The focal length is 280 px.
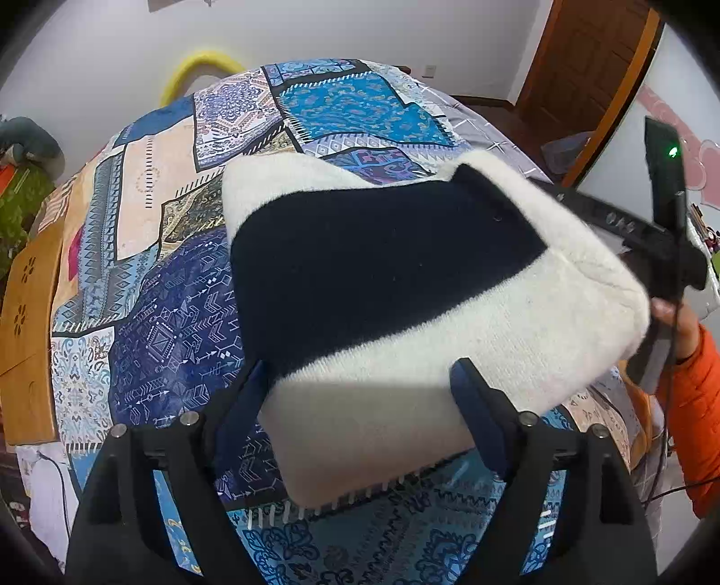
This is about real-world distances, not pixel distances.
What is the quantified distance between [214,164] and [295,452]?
445mm

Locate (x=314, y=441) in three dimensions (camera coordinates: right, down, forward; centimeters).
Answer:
(-2.0, 6.4, 10.4)

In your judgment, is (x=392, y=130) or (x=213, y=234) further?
(x=392, y=130)

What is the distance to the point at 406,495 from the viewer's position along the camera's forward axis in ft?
0.397

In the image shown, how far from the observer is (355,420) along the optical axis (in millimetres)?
104

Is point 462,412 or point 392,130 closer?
point 462,412

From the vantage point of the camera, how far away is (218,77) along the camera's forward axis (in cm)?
87.0

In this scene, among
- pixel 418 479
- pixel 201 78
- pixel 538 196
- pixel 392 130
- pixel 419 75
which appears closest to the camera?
pixel 418 479

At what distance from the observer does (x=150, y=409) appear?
0.530 feet

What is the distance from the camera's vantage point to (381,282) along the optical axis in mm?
126

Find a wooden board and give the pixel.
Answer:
(27,324)

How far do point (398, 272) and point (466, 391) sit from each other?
6.2cm

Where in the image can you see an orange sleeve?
(698, 396)

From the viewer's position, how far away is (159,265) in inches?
9.31

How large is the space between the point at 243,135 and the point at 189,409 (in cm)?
43.9

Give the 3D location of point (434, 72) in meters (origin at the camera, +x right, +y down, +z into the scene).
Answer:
(0.464, -1.376, 1.297)

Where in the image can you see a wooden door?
[585,68]

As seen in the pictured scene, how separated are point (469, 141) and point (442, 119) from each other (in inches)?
2.91

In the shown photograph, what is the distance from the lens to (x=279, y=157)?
0.184 m

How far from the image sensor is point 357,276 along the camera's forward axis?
0.418ft

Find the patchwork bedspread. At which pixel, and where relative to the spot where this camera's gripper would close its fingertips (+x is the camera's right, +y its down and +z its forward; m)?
[171,315], offset (-0.164, -0.013, 0.068)
